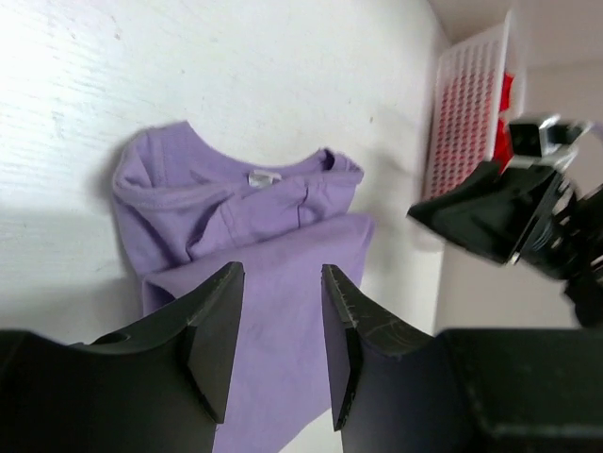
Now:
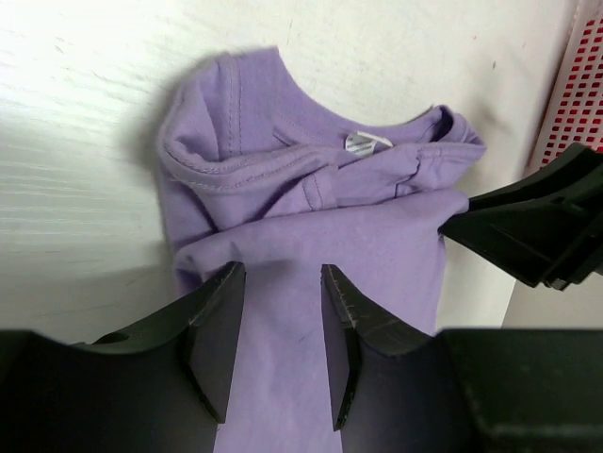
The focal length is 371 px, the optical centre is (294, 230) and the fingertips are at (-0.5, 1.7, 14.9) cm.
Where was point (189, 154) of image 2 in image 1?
[133, 186]
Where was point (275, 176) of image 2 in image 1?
[196, 199]
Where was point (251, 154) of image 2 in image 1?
[175, 187]
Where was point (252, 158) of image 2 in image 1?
[177, 188]
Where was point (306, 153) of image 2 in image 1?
[217, 185]
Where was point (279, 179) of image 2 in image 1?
[197, 203]
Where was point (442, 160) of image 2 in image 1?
[326, 185]
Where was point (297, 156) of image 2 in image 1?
[210, 187]
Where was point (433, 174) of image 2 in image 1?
[322, 196]
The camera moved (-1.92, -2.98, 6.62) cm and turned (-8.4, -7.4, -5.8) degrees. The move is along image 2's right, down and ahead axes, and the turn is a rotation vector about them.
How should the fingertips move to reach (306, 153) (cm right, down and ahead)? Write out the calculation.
Match in image 1: (217, 185)
Lens distortion: small
Corrected for the turn = (217, 185) rotated by (8.4, 7.4, 5.8) degrees = (272, 124)
Parallax in x = 272 - 306 = -34 px
Pixels from centre = 272 - 294 = -22 px
Depth = (focal length * move right - pixels from centre * move ahead) / parallax = (371 * (-1.92) - (-22) * 6.62) / (-34) = (-712.32 - (-145.64)) / (-34) = -566.68 / (-34) = 16.7 cm
Right of the camera = (x - centre x) * depth / focal length = (306 - 294) * 16.7 / 371 = 0.5 cm
Down from the camera = (y - centre y) * depth / focal length = (153 - 230) * 16.7 / 371 = -3.5 cm
From the fingertips = (right, down, depth) - fingertips = (0.5, -3.5, 16.7) - (-0.5, 1.7, 14.9) = (1.0, -5.2, 1.8) cm
Between the fingers? no
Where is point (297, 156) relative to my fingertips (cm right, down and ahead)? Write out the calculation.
Match in image 1: (210, 187)
Lens distortion: small
Corrected for the turn = (210, 187) rotated by (8.4, 7.4, 5.8) degrees = (265, 126)
Parallax in x = 265 - 297 = -32 px
Pixels from centre = 265 - 294 = -29 px
Depth = (focal length * move right - pixels from centre * move ahead) / parallax = (371 * (-1.92) - (-29) * 6.62) / (-32) = (-712.32 - (-191.98)) / (-32) = -520.34 / (-32) = 16.3 cm
Right of the camera = (x - centre x) * depth / focal length = (297 - 294) * 16.3 / 371 = 0.1 cm
Down from the camera = (y - centre y) * depth / focal length = (156 - 230) * 16.3 / 371 = -3.3 cm
From the fingertips = (right, down, depth) - fingertips = (0.1, -3.3, 16.3) - (-0.5, 1.7, 14.9) = (0.6, -5.0, 1.4) cm
Between the fingers? no
